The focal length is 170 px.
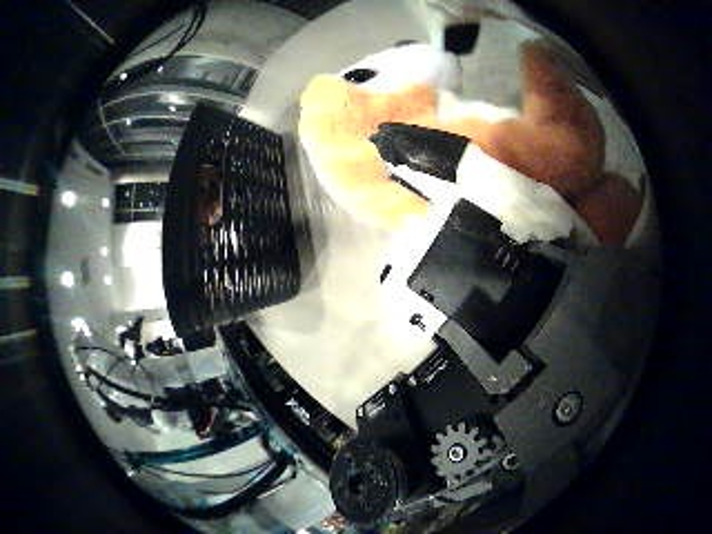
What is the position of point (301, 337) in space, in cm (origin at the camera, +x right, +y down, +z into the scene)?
(-7.2, 10.2, 21.3)

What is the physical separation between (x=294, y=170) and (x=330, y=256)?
5.12 inches

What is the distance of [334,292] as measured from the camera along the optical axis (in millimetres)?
167

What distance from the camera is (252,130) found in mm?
166

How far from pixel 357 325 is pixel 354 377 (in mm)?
64

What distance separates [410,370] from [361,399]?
8.3 cm

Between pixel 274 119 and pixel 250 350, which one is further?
pixel 250 350

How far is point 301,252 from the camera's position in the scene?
196 mm

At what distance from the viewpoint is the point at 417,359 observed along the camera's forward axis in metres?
0.117

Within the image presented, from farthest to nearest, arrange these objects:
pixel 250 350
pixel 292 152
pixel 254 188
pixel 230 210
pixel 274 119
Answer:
pixel 250 350, pixel 274 119, pixel 292 152, pixel 254 188, pixel 230 210

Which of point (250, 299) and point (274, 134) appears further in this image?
point (274, 134)

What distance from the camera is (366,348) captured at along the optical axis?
0.483ft

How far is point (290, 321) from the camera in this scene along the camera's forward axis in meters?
0.227

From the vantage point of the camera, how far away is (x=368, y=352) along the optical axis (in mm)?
146

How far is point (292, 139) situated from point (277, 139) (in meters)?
0.032

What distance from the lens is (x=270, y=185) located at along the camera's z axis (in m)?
0.181

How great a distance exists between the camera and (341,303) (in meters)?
0.162

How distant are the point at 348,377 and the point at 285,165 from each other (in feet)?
0.937

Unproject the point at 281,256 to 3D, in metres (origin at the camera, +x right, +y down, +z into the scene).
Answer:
(-0.081, -0.007, 0.178)

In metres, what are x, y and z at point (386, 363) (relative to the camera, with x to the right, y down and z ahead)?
(0.029, 0.090, 0.135)

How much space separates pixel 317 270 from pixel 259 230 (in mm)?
76

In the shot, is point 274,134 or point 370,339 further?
point 274,134

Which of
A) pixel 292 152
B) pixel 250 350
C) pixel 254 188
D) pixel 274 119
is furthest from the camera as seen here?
pixel 250 350
